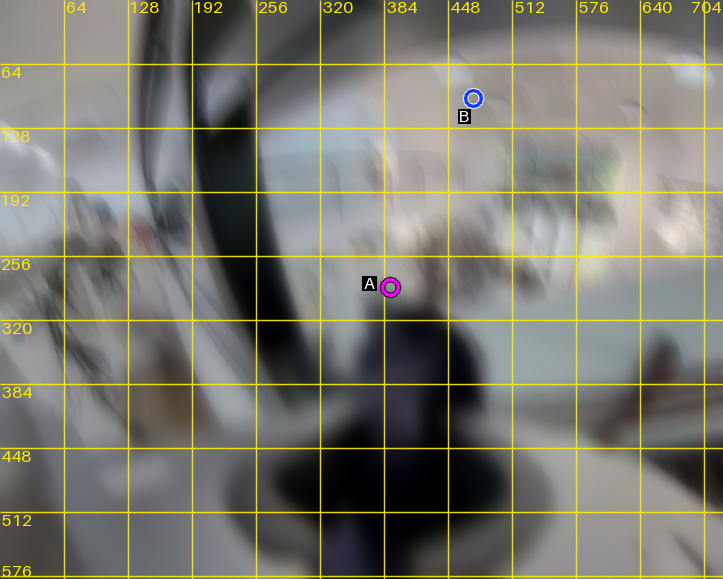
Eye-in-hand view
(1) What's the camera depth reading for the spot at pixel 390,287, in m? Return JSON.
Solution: {"result_m": 4.33}
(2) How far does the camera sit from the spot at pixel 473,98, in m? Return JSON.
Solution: {"result_m": 3.97}
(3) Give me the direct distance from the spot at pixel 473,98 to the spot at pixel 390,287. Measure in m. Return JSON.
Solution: {"result_m": 4.55}
